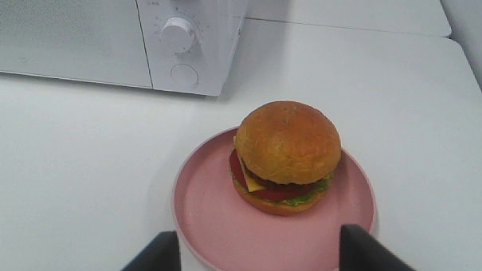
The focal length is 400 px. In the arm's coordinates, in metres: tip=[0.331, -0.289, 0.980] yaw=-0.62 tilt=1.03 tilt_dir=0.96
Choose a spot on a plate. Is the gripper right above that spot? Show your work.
Plate: pixel (240, 238)
Going straight down, the gripper lands: below the image
Error right in the image ≈ -0.009 m
Error up in the image ≈ 0.128 m
Image right, in the arm's axes = (cos(yaw), sin(yaw)) = (cos(-0.62), sin(-0.62)) = (0.814, -0.581)
Image up, in the arm's axes = (-sin(yaw), cos(yaw)) = (0.581, 0.814)
Move = error right × image right + error up × image up = -0.009 × (0.814, -0.581) + 0.128 × (0.581, 0.814) = (0.067, 0.109) m
Goal = tip + move = (0.331, -0.289) + (0.067, 0.109) = (0.398, -0.180) m
Length of the move = √(0.067² + 0.109²) = 0.128 m
Lined up (within 0.02 m)? 0.128 ≥ 0.02, so no
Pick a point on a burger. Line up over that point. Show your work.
Burger: pixel (287, 145)
Going straight down, the gripper lands: below the image
Error right in the image ≈ 0.034 m
Error up in the image ≈ 0.181 m
Image right, in the arm's axes = (cos(yaw), sin(yaw)) = (cos(-0.62), sin(-0.62)) = (0.814, -0.581)
Image up, in the arm's axes = (-sin(yaw), cos(yaw)) = (0.581, 0.814)
Move = error right × image right + error up × image up = 0.034 × (0.814, -0.581) + 0.181 × (0.581, 0.814) = (0.133, 0.128) m
Goal = tip + move = (0.331, -0.289) + (0.133, 0.128) = (0.464, -0.161) m
Length of the move = √(0.133² + 0.128²) = 0.185 m
Already lined up (within 0.02 m)? 0.185 ≥ 0.02, so no
